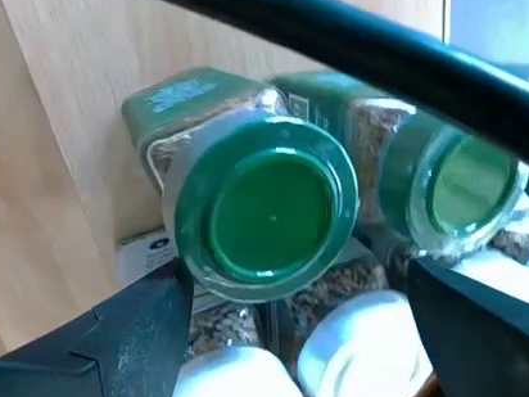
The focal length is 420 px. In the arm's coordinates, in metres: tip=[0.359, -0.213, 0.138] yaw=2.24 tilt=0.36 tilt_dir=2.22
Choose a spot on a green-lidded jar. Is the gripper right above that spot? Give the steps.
Green-lidded jar: at (262, 215)
Going straight down, the gripper lands at: (190, 150)
Gap right in the picture ~ -0.015 m, after correcting for the viewing angle (in raw pixels, the point is right of the landing spot)
Gap up in the picture ~ 0.022 m, after correcting for the viewing angle (in raw pixels, the point is below the landing spot)
Picture right, in the arm's axes = (cos(yaw), sin(yaw)) = (cos(2.24), sin(2.24)) = (-0.620, 0.784)
Picture up, in the arm's axes = (-sin(yaw), cos(yaw)) = (-0.784, -0.620)
Move = gap right * picture right + gap up * picture up = -0.015 * (-0.620, 0.784) + 0.022 * (-0.784, -0.620) = (-0.008, -0.025) m
New position = tip + move = (0.359, -0.213) + (-0.008, -0.025) = (0.351, -0.238) m
Distance to move = sqrt((-0.008)**2 + (-0.025)**2) = 0.026 m
Lined up (within 0.02 m)? 0.026 >= 0.02, so no
